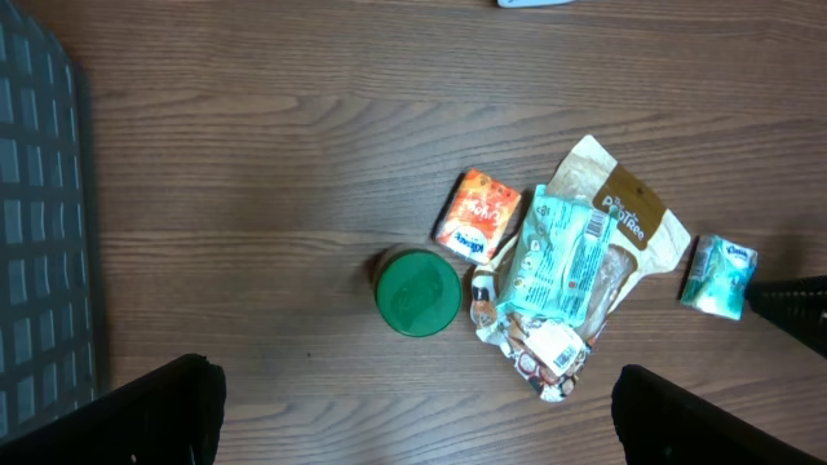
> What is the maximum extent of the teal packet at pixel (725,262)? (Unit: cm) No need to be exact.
7
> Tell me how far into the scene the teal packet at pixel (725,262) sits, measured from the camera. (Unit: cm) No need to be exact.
41
